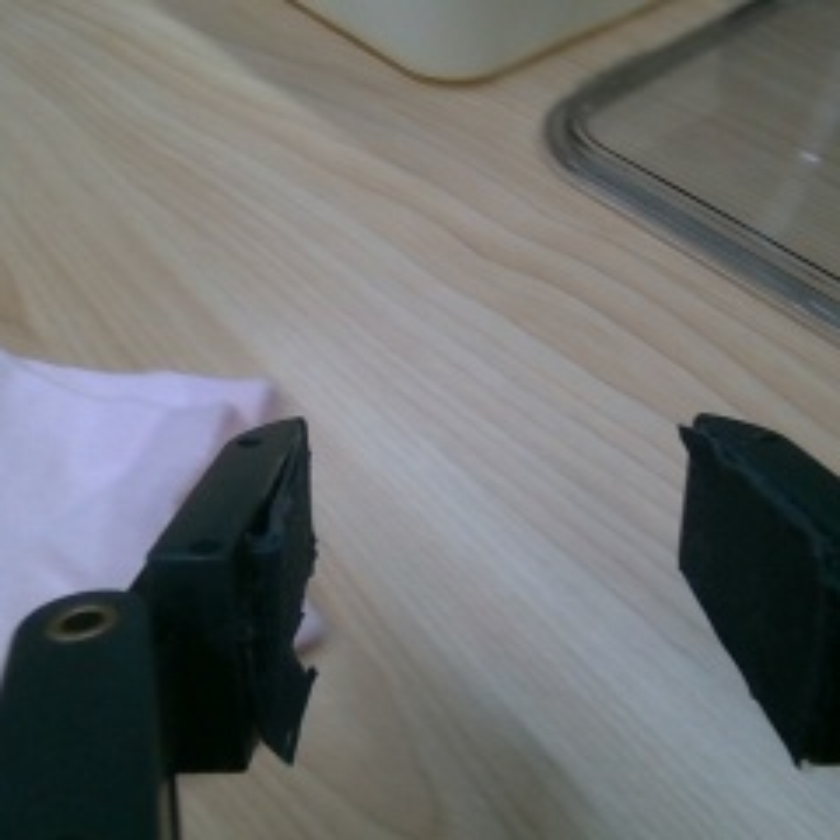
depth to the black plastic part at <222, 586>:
8.1 centimeters
